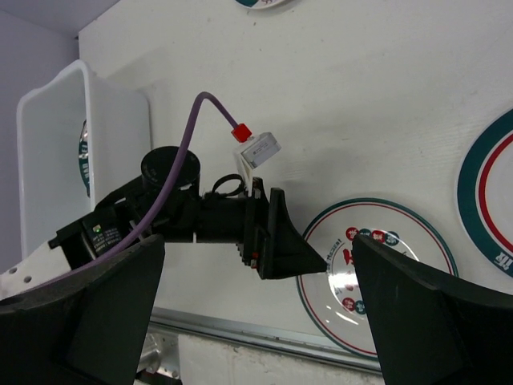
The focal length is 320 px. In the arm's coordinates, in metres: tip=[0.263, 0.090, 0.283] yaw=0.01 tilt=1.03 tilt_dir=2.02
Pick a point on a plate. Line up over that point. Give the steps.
Plate: at (330, 294)
Going straight down, the gripper lands at: (394, 222)
Error right in the image ≈ -0.086 m
Error up in the image ≈ -0.100 m
Image right, in the arm's axes = (cos(yaw), sin(yaw)) = (cos(0.01), sin(0.01)) = (1.000, 0.010)
Image up, in the arm's axes = (-sin(yaw), cos(yaw)) = (-0.010, 1.000)
Move = error right * image right + error up * image up = -0.086 * (1.000, 0.010) + (-0.100) * (-0.010, 1.000) = (-0.085, -0.101) m
Target = tip + move = (0.263, 0.090) + (-0.085, -0.101) = (0.178, -0.011) m
Distance to move = sqrt((-0.085)^2 + (-0.101)^2) = 0.132 m
Lined up to begin with (within 0.02 m)? 0.132 >= 0.02, so no
